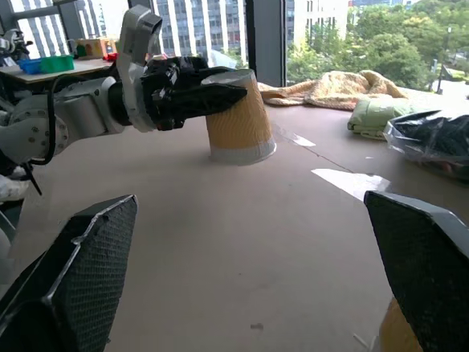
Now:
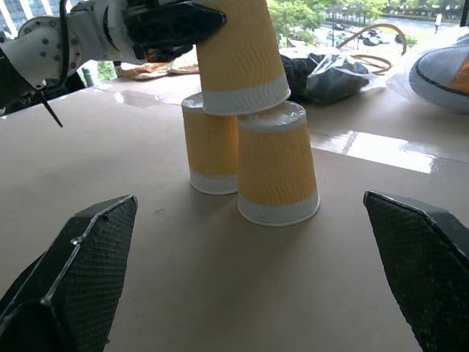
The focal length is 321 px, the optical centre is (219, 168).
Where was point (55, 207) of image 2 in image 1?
[142, 260]
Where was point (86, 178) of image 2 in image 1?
[183, 225]
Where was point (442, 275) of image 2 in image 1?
on the gripper
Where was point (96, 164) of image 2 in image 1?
[198, 208]
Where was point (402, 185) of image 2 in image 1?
out of view
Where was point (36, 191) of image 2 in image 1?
hidden
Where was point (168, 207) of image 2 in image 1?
[274, 319]
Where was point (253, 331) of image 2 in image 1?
out of view
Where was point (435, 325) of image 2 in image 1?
on the gripper
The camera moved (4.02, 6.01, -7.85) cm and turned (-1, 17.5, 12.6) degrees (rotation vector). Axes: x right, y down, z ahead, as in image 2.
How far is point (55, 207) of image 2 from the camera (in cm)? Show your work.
In image 1: (142, 260)
Lens distortion: small
With the camera's turn undone = (142, 260) rotated by (1, -17.5, -12.6) degrees = (54, 293)
Shift in y = 293 - 207 = 86 px
Pixels from centre = 293 - 168 = 125 px
Depth = (focal length * move down - pixels from centre * move ahead) / shift = (321 * 6.01 - 125 * (-7.85)) / 86 = (1929.21 - (-981.25)) / 86 = 2910.46 / 86 = 33.8 cm
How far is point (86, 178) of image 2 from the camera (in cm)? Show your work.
In image 1: (183, 225)
Lens distortion: small
With the camera's turn undone = (183, 225) rotated by (1, -17.5, -12.6) degrees = (92, 242)
Shift in y = 242 - 178 = 64 px
Pixels from centre = 242 - 168 = 74 px
Depth = (focal length * move down - pixels from centre * move ahead) / shift = (321 * 6.01 - 74 * (-7.85)) / 64 = (1929.21 - (-580.9)) / 64 = 2510.11 / 64 = 39.2 cm
